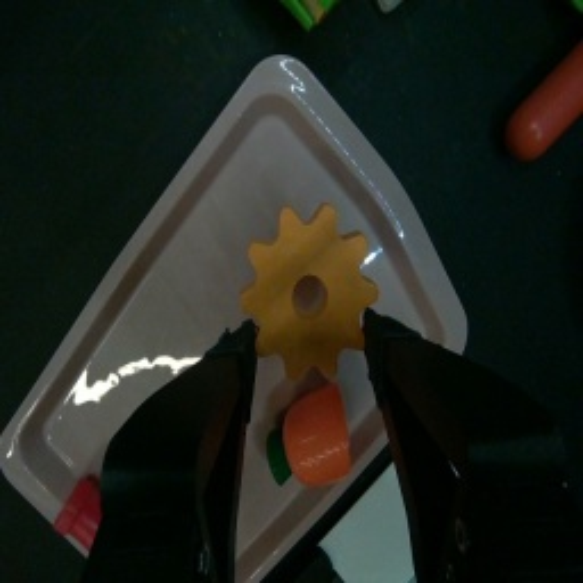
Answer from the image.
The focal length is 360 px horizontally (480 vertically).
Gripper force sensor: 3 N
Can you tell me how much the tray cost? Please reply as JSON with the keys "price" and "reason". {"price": null, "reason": "The photo doesn't show what the tray cost."}
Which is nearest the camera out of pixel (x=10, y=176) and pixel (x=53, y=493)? pixel (x=10, y=176)
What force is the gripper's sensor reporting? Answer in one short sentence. The gripper force sensor reports 3 N.
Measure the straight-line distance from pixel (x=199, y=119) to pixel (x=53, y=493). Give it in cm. 17.2
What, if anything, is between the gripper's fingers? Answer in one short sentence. A yellow gear-shaped object with a hole in the middle is between the fingers.
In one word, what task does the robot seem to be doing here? Grasping
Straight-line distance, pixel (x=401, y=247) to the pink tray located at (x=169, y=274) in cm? 12.2
